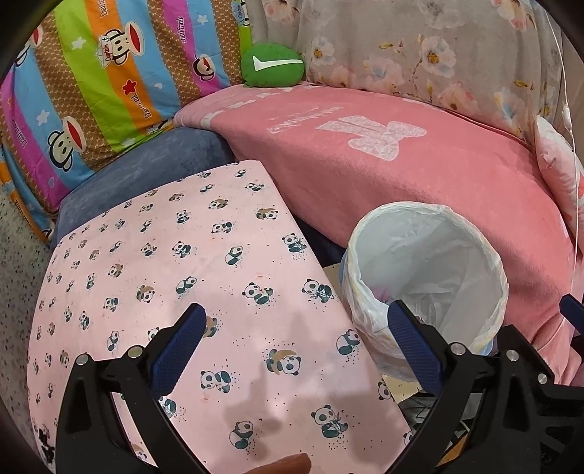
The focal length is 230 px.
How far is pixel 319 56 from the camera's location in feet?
2.780

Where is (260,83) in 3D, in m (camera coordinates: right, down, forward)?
(-0.194, -0.831, 0.983)

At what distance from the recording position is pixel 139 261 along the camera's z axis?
302 millimetres

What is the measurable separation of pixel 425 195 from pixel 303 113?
445 millimetres

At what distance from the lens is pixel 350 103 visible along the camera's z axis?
66.4cm

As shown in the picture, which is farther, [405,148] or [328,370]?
[405,148]

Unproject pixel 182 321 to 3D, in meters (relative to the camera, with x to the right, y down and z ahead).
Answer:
(-0.051, 0.037, 0.087)

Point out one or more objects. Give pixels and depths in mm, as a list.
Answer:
- bin [426, 218]: 325 mm
- pink panda-print cloth [181, 255]: 308 mm

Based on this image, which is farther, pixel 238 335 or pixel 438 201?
pixel 438 201

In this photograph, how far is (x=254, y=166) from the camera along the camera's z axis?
18.72 inches

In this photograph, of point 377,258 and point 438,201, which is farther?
point 377,258

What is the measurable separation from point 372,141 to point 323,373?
17.04 inches

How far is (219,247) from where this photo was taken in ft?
1.031

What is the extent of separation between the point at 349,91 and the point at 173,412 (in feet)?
3.696

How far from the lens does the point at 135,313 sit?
0.784 feet

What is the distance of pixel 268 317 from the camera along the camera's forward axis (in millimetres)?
237

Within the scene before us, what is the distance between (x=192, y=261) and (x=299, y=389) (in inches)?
8.77

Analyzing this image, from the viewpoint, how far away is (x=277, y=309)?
0.243m
